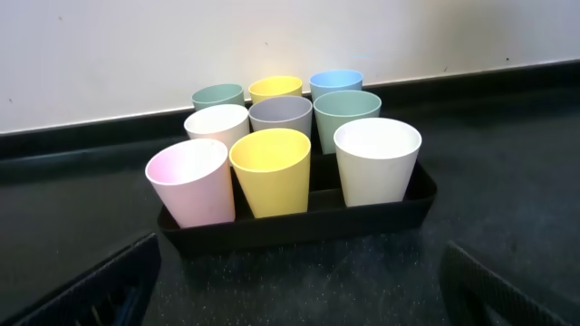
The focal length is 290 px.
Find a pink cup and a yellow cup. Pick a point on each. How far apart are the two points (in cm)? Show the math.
Pink cup: at (188, 167), depth ≈ 28.8 cm
Yellow cup: at (270, 153), depth ≈ 30.1 cm
Offset in the image plane ≈ 8.2 cm
Depth offset = 30.1 - 28.8 = 1.3 cm
Total distance = √(offset in the image plane² + depth offset²) = √(8.2² + 1.3²) = 8.3 cm
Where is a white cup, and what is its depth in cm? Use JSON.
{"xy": [377, 141], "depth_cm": 29.4}
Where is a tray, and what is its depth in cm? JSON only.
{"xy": [331, 220], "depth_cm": 26.4}
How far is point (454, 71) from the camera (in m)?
0.479
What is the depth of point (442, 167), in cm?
35.8
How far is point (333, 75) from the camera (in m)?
0.422
